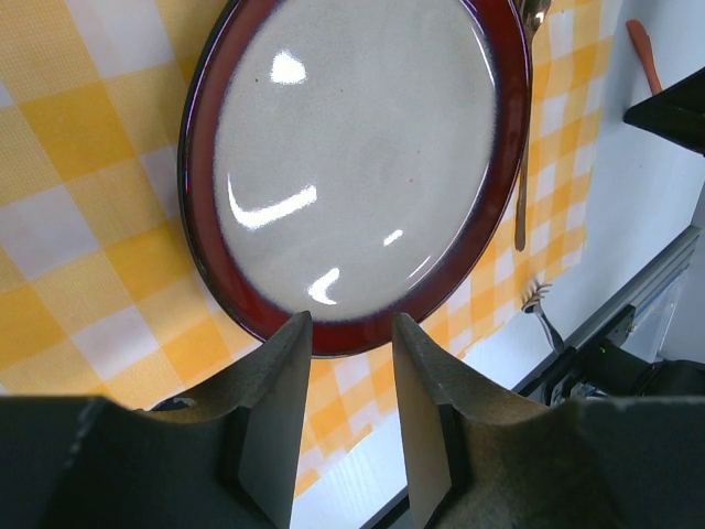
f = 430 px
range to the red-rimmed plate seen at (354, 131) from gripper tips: 9.2 cm
